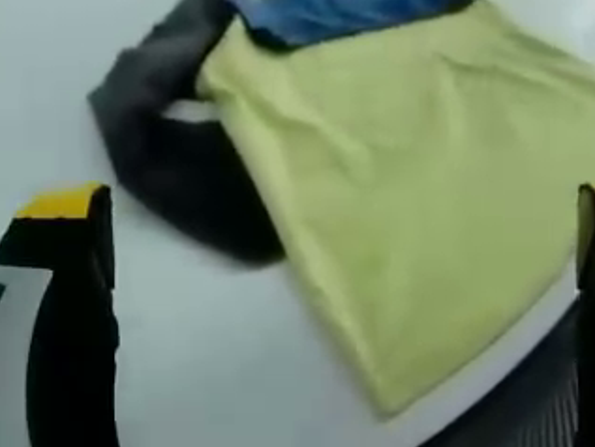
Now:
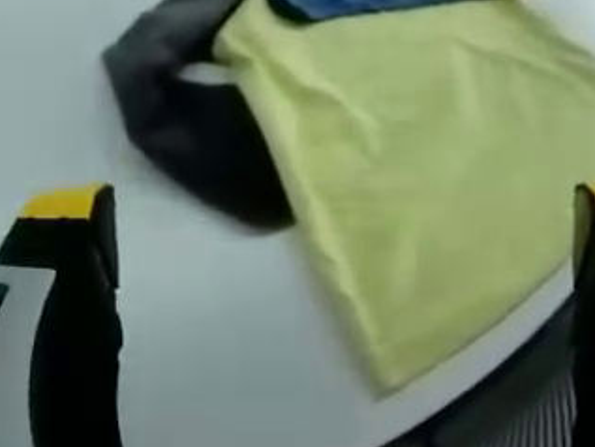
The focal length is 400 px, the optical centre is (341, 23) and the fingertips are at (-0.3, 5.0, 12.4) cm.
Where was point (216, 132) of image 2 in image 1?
[203, 170]
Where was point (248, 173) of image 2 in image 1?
[237, 210]
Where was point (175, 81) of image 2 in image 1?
[160, 120]
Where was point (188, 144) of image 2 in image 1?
[176, 184]
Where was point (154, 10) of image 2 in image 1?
[137, 48]
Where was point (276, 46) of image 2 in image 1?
[258, 78]
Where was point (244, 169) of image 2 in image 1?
[233, 207]
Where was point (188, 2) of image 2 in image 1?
[169, 38]
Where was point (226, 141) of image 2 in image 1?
[213, 179]
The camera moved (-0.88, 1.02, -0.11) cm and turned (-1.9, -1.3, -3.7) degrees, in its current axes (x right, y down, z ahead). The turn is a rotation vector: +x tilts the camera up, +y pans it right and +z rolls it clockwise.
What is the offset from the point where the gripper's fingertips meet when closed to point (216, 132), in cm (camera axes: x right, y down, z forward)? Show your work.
In image 1: (203, 170)
Lens distortion: too large to triangulate
Depth ~ 22.1 cm
Right of the camera ~ -7.4 cm
Down from the camera ~ 6.4 cm
Offset = (right, down, depth) - fingertips = (-7.4, 6.4, 22.1) - (-0.3, 5.0, 12.4) = (-7.1, 1.4, 9.7) cm
Between the fingers? no
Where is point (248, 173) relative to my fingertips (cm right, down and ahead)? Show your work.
In image 1: (237, 210)
Lens distortion: too large to triangulate
Depth ~ 21.0 cm
Right of the camera ~ -5.3 cm
Down from the camera ~ 8.5 cm
Offset = (right, down, depth) - fingertips = (-5.3, 8.5, 21.0) - (-0.3, 5.0, 12.4) = (-5.0, 3.5, 8.6) cm
Between the fingers? no
